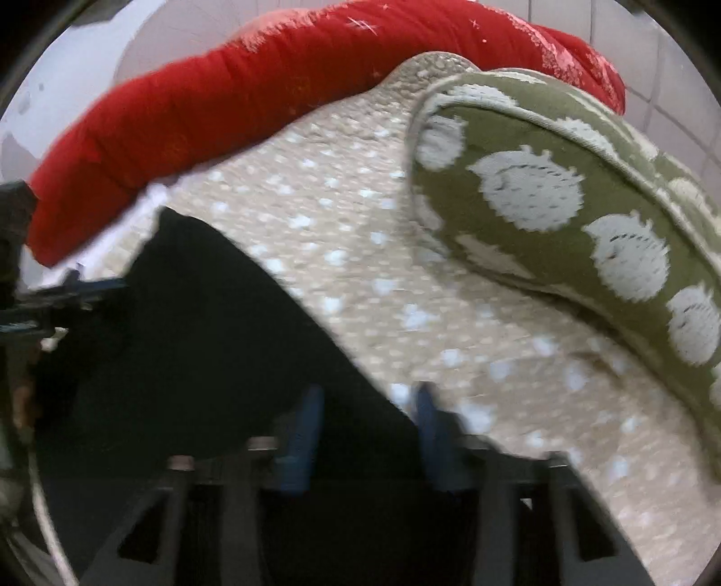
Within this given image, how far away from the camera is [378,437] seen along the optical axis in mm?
105

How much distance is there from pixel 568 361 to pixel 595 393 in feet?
0.08

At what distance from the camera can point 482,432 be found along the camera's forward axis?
0.10 meters

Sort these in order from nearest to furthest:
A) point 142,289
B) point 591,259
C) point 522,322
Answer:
point 591,259 < point 522,322 < point 142,289

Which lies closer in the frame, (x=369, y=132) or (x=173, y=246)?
(x=173, y=246)

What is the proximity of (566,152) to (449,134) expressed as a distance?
0.143 feet

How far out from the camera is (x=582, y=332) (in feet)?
0.38

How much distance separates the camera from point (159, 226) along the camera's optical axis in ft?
0.65

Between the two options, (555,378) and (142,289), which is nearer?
(555,378)

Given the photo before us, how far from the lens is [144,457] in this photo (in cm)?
9.9

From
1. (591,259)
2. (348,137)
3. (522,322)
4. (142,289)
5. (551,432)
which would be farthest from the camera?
(348,137)

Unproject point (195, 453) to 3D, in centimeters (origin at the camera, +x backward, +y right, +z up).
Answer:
(-10.2, -7.8, -6.3)

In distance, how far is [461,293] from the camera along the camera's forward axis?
0.14m

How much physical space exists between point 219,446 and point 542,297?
0.18m

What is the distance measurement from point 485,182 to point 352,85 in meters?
0.29

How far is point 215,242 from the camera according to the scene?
0.18 metres

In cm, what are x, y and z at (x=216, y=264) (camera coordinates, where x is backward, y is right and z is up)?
(-16.5, -9.7, 3.7)

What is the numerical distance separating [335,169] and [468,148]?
17.3 centimetres

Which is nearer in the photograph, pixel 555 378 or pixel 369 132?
pixel 555 378

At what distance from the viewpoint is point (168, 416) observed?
0.11m

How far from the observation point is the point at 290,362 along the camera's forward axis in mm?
127

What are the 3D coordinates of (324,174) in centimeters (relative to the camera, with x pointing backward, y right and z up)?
(-22.1, -3.4, 12.9)

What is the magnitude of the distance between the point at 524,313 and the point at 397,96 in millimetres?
295
